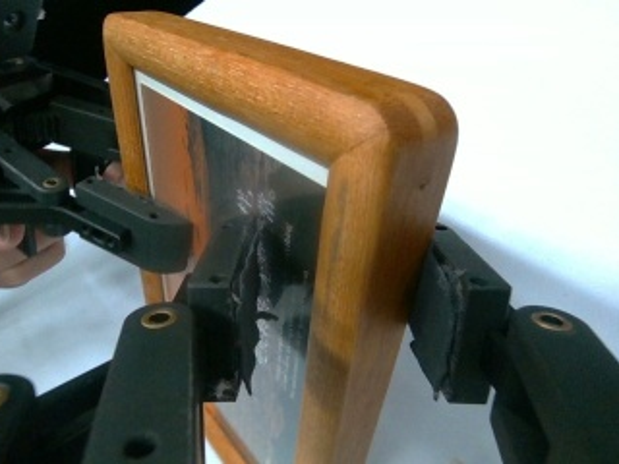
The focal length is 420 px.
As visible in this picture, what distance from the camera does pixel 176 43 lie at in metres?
0.096

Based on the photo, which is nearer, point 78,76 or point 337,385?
point 337,385

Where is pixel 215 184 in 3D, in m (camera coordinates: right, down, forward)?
(-0.025, -0.012, 0.109)

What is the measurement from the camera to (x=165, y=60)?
0.101 metres

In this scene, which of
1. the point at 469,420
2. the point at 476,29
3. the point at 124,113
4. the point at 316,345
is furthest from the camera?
the point at 476,29

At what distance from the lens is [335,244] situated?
76mm

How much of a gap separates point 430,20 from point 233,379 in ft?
1.121

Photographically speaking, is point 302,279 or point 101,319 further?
point 101,319

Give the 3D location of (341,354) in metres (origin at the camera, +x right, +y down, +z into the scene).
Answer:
(0.006, 0.024, 0.084)

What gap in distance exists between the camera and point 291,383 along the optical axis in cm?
10.4

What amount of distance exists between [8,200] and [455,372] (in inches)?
5.89

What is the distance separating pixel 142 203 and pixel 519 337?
11.1 centimetres

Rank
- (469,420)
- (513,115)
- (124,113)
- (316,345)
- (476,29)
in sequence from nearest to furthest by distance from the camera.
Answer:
(316,345), (124,113), (469,420), (513,115), (476,29)

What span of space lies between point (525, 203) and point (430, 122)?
174 mm

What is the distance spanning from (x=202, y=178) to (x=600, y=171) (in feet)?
0.673

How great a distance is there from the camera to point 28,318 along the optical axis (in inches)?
11.39

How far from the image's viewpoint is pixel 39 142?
178 millimetres

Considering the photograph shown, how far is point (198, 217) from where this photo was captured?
0.128m

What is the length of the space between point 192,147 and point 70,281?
24.0 cm

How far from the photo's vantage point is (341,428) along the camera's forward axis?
9.2 centimetres

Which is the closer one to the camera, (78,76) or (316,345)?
(316,345)

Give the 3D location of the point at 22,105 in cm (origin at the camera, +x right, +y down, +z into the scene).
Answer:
(-12.0, -5.3, 16.8)

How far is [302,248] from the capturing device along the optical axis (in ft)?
0.284
